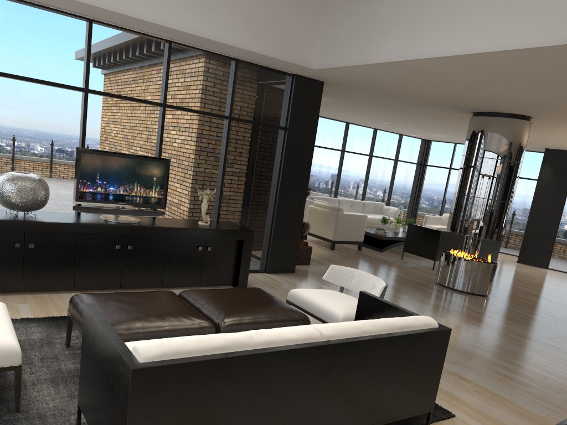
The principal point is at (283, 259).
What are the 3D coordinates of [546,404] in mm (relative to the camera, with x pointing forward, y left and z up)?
(3984, -2141, -1186)

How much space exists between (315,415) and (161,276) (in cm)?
330

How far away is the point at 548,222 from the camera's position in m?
11.4

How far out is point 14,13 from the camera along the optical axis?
4.68m

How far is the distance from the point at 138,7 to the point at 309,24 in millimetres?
2028

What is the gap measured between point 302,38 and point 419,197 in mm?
9346

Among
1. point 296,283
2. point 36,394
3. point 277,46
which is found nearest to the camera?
point 36,394

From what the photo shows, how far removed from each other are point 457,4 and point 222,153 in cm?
314

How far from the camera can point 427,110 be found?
26.3 ft

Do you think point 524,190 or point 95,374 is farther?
point 524,190

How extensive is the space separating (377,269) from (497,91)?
3.66 meters

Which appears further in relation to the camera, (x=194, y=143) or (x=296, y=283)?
(x=296, y=283)

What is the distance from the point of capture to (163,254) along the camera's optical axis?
5.39 m

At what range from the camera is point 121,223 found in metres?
5.07

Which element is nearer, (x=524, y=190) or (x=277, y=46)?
(x=277, y=46)

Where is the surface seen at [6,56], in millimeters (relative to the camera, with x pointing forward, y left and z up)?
(4727, 2680, 1960)

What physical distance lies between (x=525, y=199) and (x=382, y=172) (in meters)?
3.76

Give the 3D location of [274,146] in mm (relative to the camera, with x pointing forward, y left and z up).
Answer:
(6652, 117, 1538)

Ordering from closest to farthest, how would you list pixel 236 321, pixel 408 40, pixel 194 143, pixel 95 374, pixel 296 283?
pixel 95 374 < pixel 236 321 < pixel 408 40 < pixel 194 143 < pixel 296 283

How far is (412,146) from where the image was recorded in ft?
45.2

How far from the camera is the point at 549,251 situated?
1141cm

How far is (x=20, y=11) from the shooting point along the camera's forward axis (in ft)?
15.4

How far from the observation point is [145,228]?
511 centimetres
